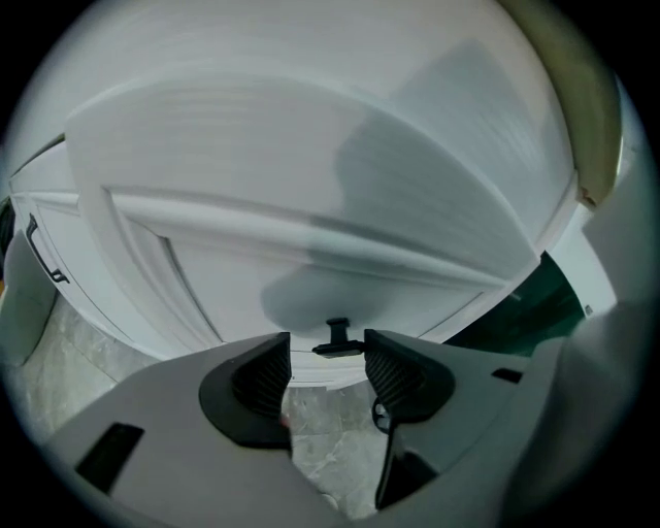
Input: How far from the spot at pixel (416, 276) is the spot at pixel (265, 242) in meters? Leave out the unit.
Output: 0.077
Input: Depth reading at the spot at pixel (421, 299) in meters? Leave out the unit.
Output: 0.095
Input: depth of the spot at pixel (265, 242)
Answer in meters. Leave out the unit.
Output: 0.062
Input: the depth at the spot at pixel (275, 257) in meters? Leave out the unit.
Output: 0.068
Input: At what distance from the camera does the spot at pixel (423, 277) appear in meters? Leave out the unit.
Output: 0.078
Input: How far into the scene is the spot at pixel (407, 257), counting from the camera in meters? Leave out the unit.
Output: 0.075
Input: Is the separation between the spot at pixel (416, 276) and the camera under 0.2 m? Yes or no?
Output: yes
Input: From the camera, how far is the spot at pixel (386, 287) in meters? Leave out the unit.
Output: 0.084
